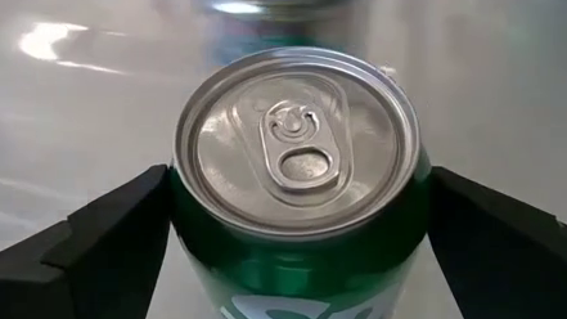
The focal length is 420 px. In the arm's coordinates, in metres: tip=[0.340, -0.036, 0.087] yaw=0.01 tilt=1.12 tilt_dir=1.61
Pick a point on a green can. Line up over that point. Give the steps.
Green can: pixel (296, 183)
Where the gripper would land: (304, 188)
Error right in the image ~ -0.002 m
Error up in the image ~ -0.015 m
Image right, in the arm's axes = (cos(yaw), sin(yaw)) = (cos(0.01), sin(0.01)) = (1.000, 0.010)
Image up, in the arm's axes = (-sin(yaw), cos(yaw)) = (-0.010, 1.000)
Move = error right * image right + error up * image up = -0.002 * (1.000, 0.010) + (-0.015) * (-0.010, 1.000) = (-0.002, -0.015) m
Target = tip + move = (0.340, -0.036) + (-0.002, -0.015) = (0.338, -0.051) m
Length of the move = sqrt((-0.002)**2 + (-0.015)**2) = 0.015 m
Lined up to begin with (within 0.02 m)? 0.015 < 0.02, so yes
